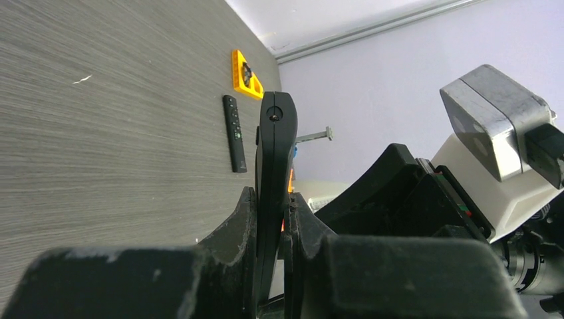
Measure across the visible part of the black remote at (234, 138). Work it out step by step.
Actual size ~ 15.1 cm
Opposite edges: (228, 95), (240, 172)
Apparent size = sqrt((240 - 228)**2 + (172 - 95)**2) = 78 px
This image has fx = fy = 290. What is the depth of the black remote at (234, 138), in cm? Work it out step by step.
Distance = focal length * actual size / apparent size = 290 * 15.1 / 78 = 56.1 cm
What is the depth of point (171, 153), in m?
0.391
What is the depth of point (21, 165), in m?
0.224
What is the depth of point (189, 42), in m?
0.486
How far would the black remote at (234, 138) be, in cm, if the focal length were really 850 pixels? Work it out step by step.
Distance = focal length * actual size / apparent size = 850 * 15.1 / 78 = 164.6 cm
